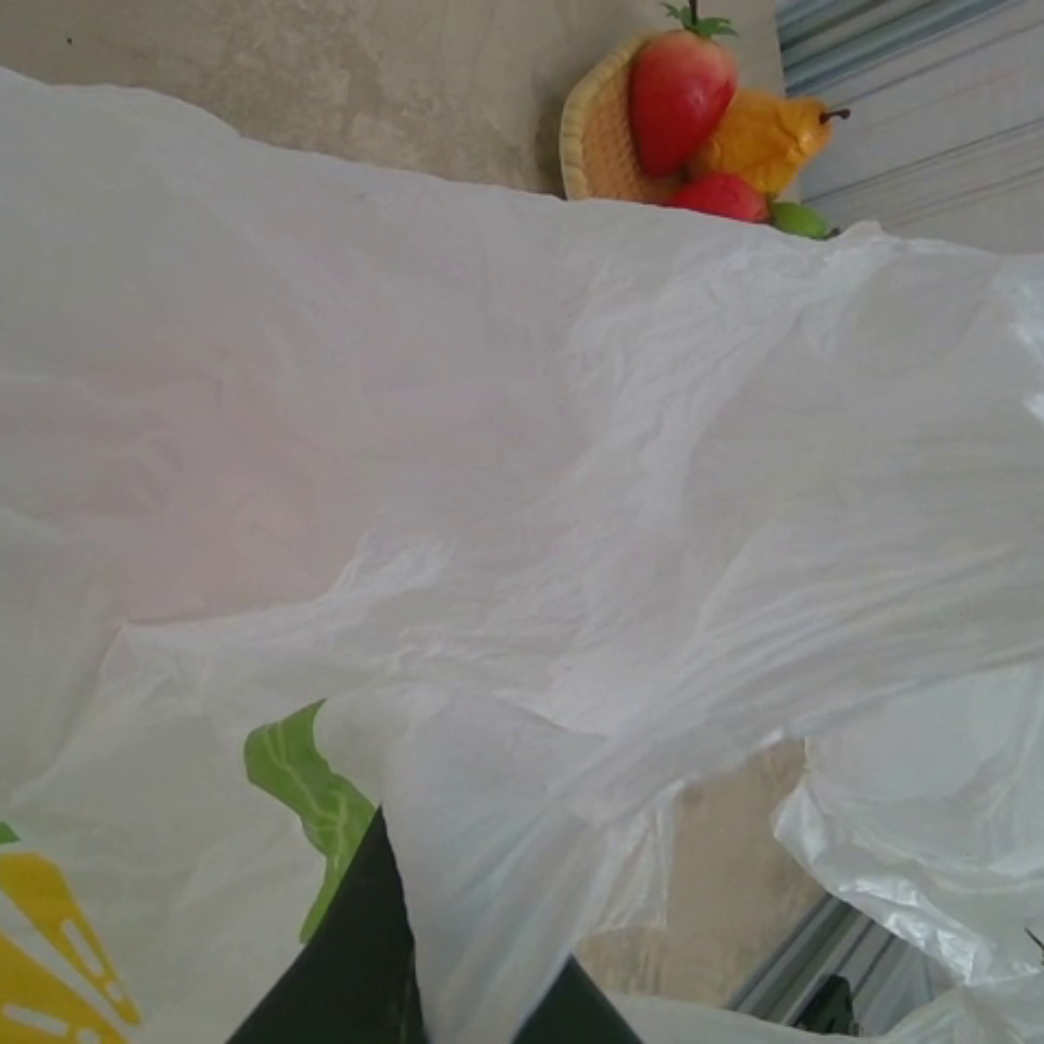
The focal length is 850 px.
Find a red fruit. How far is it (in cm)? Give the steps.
Pixel: (681, 75)
Opposite edges: (635, 62), (720, 119)
Span in pixels = √((720 - 635)² + (119 - 62)²) = 102 px
Real span ≈ 5.6 cm
Depth = focal length × real span / span in pixels = 850 × 5.6 / 102 = 46.7 cm
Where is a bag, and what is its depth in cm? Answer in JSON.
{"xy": [222, 494], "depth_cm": 23.2}
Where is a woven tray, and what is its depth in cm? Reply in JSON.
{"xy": [599, 164], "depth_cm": 44.9}
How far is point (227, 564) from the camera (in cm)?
22.8
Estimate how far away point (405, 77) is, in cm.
36.3
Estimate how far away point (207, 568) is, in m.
0.226
